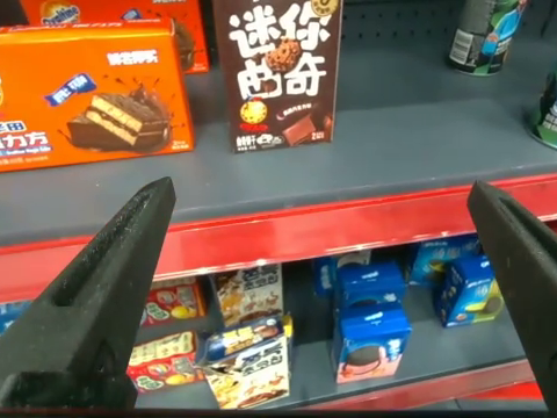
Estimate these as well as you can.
Which of pixel [167, 367] and pixel [438, 145] is the camera farther from?
Answer: pixel [167, 367]
Please tell me whether pixel [447, 101] or pixel [409, 202] is farther from the camera.
Answer: pixel [447, 101]
the camera and pixel [237, 66] less than 100 millimetres apart?
Answer: No.
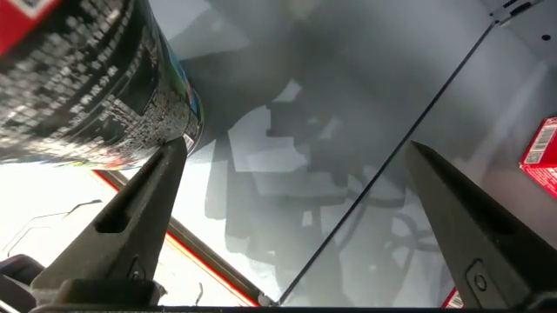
Which of pixel [121, 83] and pixel [373, 136] is the camera farther from?
Answer: pixel [373, 136]
the camera and pixel [502, 65] less than 100 millimetres apart?
Answer: No.
